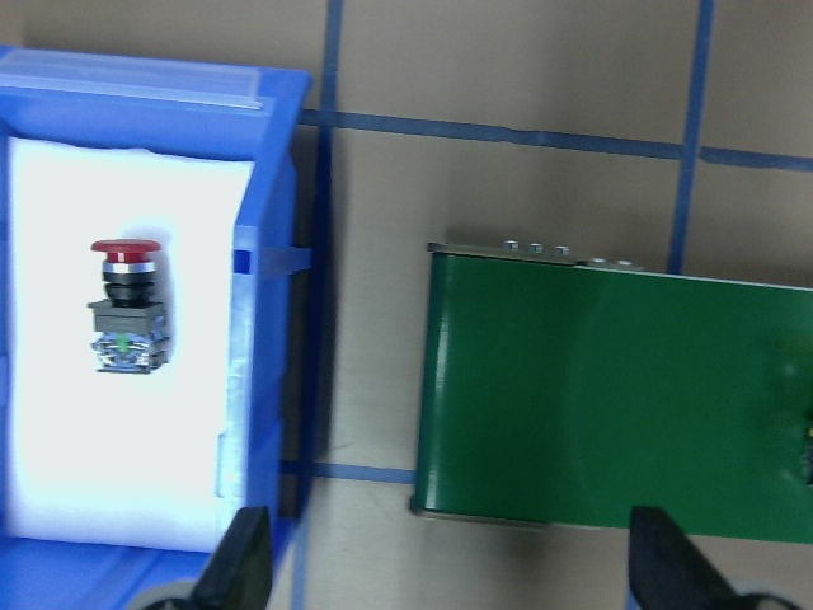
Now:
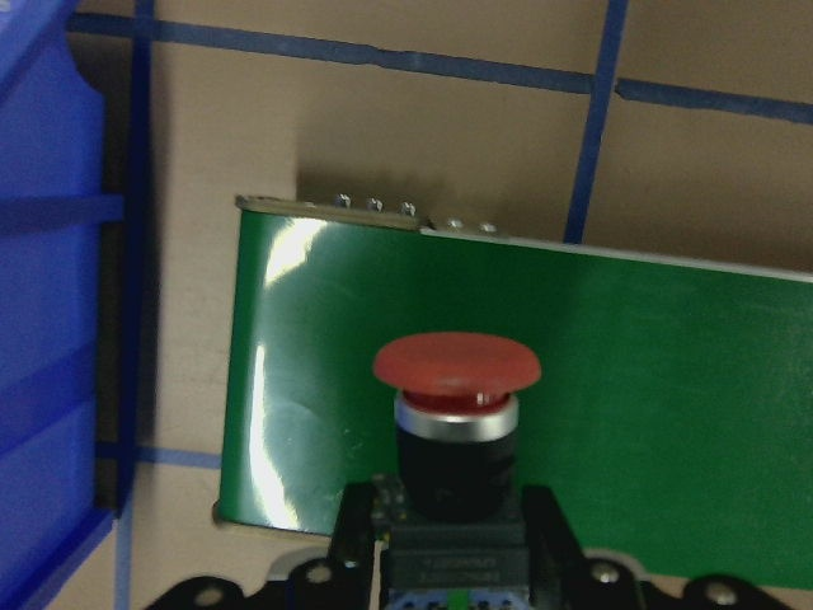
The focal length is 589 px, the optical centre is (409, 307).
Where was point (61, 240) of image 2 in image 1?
[278, 287]
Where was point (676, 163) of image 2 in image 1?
[751, 209]
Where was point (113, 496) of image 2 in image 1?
[293, 508]
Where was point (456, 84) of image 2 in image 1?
[574, 155]
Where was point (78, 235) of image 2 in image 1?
[284, 284]
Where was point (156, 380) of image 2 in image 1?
[329, 404]
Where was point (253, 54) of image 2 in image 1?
[414, 138]
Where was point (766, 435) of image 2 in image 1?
out of view
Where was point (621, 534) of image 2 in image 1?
[743, 509]
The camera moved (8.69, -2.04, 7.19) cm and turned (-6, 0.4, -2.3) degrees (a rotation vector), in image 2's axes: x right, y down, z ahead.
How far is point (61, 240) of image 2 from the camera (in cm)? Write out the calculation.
Same point in image 1: (278, 287)
Lens distortion: small
Corrected for the turn = (278, 287) rotated by (6, -0.4, 2.3) degrees = (275, 219)
Disparity in x = 275 - 61 = 214 px
Pixels from centre = 275 - 409 = -134 px
Depth = (focal length · move right - pixels from centre · move ahead) / disparity = (589 · 8.69 - (-134) · 7.19) / 214 = (5118.41 - (-963.46)) / 214 = 6081.87 / 214 = 28.4 cm
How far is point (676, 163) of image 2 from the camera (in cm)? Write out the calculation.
Same point in image 1: (751, 209)
Lens distortion: small
Corrected for the turn = (751, 209) rotated by (6, -0.4, 2.3) degrees = (758, 159)
Disparity in x = 758 - 676 = 82 px
Pixels from centre = 758 - 409 = 349 px
Depth = (focal length · move right - pixels from centre · move ahead) / disparity = (589 · 8.69 - 349 · 7.19) / 82 = (5118.41 - 2509.31) / 82 = 2609.1 / 82 = 31.8 cm
